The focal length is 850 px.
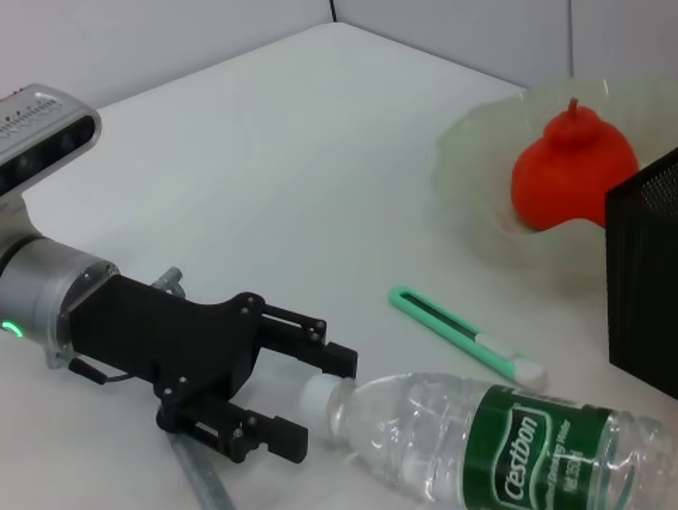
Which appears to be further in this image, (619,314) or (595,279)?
(595,279)

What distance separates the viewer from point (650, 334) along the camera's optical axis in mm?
438

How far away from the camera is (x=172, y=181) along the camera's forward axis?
75.7 cm

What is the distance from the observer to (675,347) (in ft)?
1.403

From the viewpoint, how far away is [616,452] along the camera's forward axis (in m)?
0.362

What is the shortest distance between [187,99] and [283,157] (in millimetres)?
203

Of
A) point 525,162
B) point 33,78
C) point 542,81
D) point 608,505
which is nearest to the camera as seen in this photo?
point 608,505

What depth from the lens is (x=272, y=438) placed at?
0.422 meters

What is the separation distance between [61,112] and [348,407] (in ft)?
0.705

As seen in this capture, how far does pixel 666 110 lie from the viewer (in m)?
0.613

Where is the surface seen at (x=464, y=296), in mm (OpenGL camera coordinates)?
(81, -27, -549)

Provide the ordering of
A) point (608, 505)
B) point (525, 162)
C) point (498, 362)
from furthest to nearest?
point (525, 162) > point (498, 362) > point (608, 505)

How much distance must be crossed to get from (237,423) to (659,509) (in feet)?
0.632

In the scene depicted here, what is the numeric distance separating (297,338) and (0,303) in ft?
0.528

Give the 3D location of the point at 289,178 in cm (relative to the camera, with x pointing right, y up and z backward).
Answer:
(-4.3, 6.6, -72.3)

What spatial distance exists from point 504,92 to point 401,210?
206 millimetres

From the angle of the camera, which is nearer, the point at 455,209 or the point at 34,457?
the point at 34,457

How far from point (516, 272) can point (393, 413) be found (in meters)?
0.173

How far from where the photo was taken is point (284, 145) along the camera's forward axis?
0.776 m

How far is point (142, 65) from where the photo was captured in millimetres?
943

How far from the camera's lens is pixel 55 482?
0.479 m

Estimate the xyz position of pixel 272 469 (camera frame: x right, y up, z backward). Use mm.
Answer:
(-36, -114, -458)
